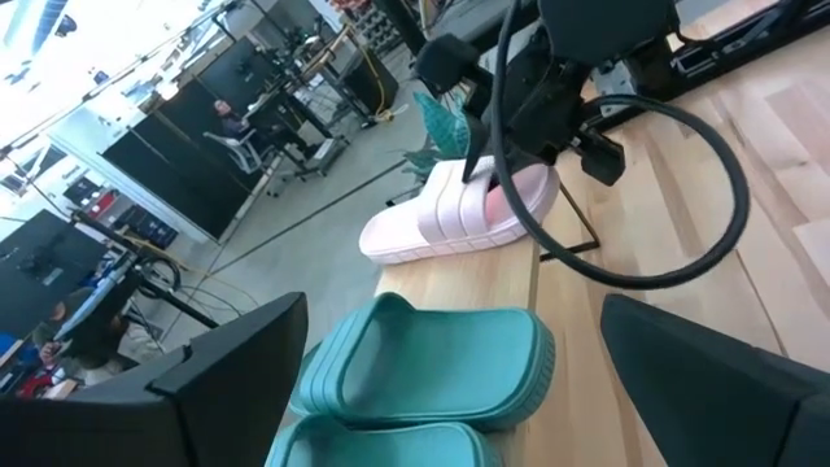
Distance from the jaw tips to the teal slide at (410, 367) along the approach axis? Use cm.

17.3

find the forward offset of the nearer-to-shelf pink slide at (459, 219) from the fingertips along the gripper's pointing direction
Use cm.

26.7

In the gripper's frame of reference, is the teal slide at (410, 367) up or down from the jaws' axis, and how much? Use cm. Count up as positive.

-14.9

Does the end effector have to travel left to line up with the nearer-to-shelf pink slide at (459, 219)? Write 1 for yes and 0 for no.

0

Measure the sideways offset of the teal slide at (410, 367) from the jaws. Use cm. Positive means right.

-1.7

